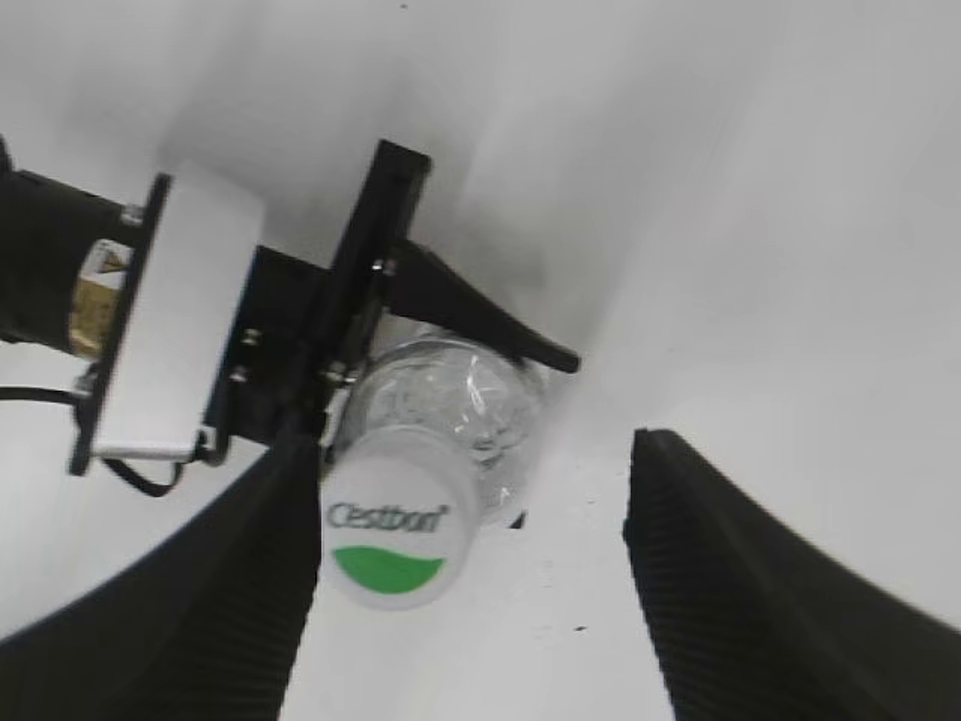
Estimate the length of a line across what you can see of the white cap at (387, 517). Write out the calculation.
Physical size ~ 2.2 cm
Endpoints: (322, 517), (479, 517)
Size in pixels = 479 - 322 = 157 px
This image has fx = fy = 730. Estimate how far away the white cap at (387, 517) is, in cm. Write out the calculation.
Depth = focal length * physical size / size in pixels = 730 * 2.2 / 157 = 10.2 cm
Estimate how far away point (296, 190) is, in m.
0.226
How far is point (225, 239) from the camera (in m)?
0.121
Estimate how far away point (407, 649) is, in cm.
22.8
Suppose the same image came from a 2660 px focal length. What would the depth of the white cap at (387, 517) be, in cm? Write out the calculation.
Depth = focal length * physical size / size in pixels = 2660 * 2.2 / 157 = 37.3 cm
